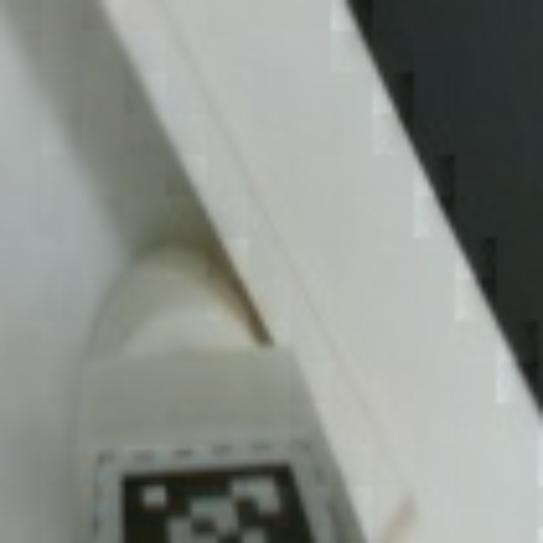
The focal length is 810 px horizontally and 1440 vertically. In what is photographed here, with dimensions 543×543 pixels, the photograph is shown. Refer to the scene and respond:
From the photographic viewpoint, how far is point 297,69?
0.12 metres

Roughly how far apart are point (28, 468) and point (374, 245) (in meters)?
0.07

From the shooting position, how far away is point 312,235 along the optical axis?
126 millimetres

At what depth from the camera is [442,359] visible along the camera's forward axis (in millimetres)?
132

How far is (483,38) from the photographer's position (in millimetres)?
158

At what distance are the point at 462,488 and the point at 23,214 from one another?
0.08m

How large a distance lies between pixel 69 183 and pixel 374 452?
60 millimetres

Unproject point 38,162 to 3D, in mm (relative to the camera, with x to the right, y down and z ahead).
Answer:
(-42, -11, 144)

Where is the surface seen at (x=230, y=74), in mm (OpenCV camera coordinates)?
(-6, -16, 121)

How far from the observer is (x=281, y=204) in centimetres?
12.5

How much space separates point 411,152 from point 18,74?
68 millimetres

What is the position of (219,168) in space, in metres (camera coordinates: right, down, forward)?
(-0.008, -0.009, 0.122)

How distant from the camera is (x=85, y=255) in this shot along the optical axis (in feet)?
0.48

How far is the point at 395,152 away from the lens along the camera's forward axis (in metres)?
0.13

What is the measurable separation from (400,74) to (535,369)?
4.3cm

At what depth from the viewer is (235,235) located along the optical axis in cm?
12.4

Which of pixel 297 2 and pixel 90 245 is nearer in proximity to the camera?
pixel 297 2

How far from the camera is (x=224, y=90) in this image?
0.396 feet

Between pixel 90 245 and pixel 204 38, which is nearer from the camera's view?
pixel 204 38

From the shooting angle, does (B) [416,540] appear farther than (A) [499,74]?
No

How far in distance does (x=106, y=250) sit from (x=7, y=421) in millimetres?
26
